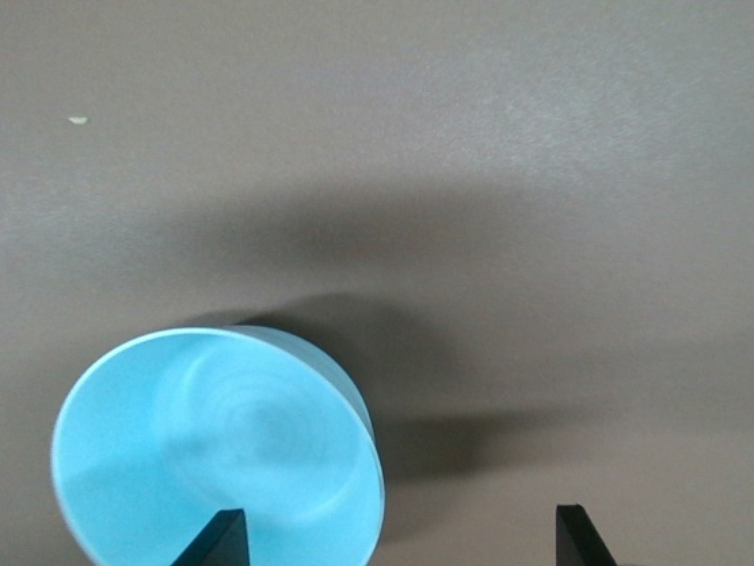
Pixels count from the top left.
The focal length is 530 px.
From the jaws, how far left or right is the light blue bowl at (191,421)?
0.094 m left.
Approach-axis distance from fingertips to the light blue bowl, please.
0.063 m.
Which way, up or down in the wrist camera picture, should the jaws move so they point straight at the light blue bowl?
Up.
